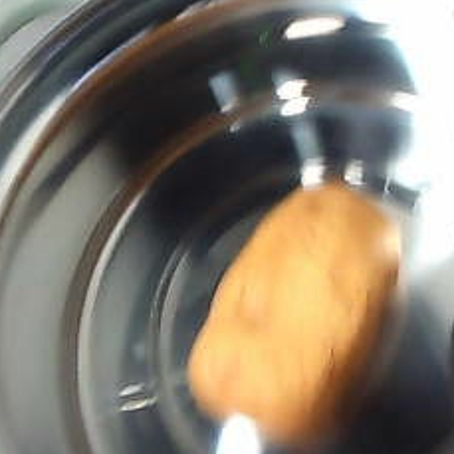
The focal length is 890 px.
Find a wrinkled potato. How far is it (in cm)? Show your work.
Position in the image: (284, 345)
Endpoints: (254, 418), (351, 188)
Span in the image = √((351 - 254)² + (418 - 188)²) = 250 px
Actual span ≈ 8.6 cm
Depth = focal length × actual span / span in the image = 890 × 8.6 / 250 = 30.6 cm
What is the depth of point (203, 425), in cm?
33.4
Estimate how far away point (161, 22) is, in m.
0.33
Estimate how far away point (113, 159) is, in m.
0.36
